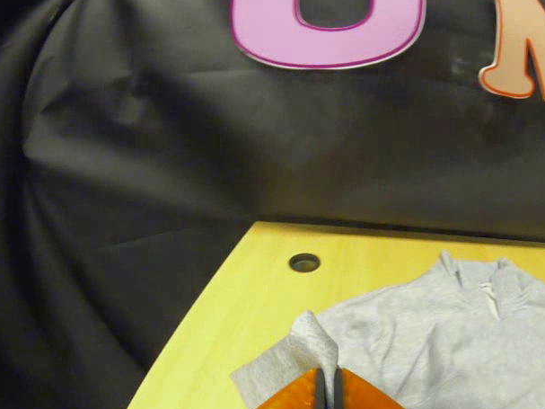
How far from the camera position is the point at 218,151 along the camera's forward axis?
0.516m

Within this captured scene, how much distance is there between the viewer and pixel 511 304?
0.971ft

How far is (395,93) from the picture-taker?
15.48 inches

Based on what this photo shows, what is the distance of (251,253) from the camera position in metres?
0.526

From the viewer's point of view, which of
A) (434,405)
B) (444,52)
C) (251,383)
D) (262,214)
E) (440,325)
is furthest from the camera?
(262,214)

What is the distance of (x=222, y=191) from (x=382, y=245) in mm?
339

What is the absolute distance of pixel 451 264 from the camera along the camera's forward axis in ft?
1.291

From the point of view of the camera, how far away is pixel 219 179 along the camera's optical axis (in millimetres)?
557

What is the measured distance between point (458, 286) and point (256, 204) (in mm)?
416

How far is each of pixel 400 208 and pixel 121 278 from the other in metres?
0.654

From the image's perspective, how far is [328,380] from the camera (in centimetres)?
11.0

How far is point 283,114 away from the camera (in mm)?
451

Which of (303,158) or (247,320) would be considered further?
(303,158)

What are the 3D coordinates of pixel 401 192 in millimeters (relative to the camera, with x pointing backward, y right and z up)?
(-492, 236, 30)

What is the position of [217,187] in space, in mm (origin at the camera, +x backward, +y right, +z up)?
(-569, -110, 40)

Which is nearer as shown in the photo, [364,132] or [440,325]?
[440,325]

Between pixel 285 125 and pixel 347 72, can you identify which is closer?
pixel 347 72

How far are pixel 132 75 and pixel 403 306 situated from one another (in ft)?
2.062

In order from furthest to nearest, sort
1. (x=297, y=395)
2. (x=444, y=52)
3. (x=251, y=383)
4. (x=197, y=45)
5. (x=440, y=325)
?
(x=197, y=45), (x=444, y=52), (x=440, y=325), (x=251, y=383), (x=297, y=395)

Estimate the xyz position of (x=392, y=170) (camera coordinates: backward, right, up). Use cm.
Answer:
(-47.0, 20.7, 7.3)

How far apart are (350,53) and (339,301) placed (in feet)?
1.339

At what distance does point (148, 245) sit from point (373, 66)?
1.929 feet

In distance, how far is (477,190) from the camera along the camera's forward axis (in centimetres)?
44.3
